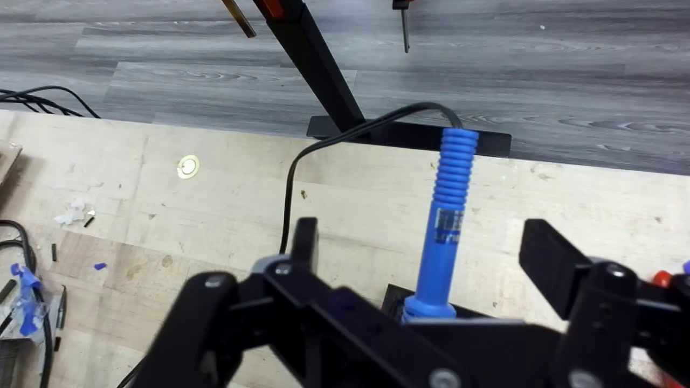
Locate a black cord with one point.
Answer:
(289,199)

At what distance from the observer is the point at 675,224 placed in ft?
0.932

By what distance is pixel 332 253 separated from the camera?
34.7 cm

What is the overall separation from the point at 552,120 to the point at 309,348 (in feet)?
4.447

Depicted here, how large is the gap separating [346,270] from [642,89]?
1.307 metres

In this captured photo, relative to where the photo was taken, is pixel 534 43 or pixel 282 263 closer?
pixel 282 263

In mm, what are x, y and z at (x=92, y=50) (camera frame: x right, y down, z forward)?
(-1256, -715, 1954)

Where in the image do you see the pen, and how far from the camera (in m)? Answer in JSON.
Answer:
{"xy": [442, 248], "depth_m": 0.192}

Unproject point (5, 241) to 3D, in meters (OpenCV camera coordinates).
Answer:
(-0.392, 0.054, 0.454)

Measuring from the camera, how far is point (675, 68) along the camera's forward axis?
1.197m

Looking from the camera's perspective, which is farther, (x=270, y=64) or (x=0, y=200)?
(x=270, y=64)

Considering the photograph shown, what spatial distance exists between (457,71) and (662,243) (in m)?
1.214

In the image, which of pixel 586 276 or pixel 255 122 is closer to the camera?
pixel 586 276

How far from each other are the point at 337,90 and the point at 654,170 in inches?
36.73

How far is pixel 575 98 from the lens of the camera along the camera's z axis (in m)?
1.251

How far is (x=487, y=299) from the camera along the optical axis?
0.303m

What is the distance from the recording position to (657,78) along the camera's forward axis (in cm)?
120.2

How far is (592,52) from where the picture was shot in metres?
1.282

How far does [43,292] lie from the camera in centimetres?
41.8
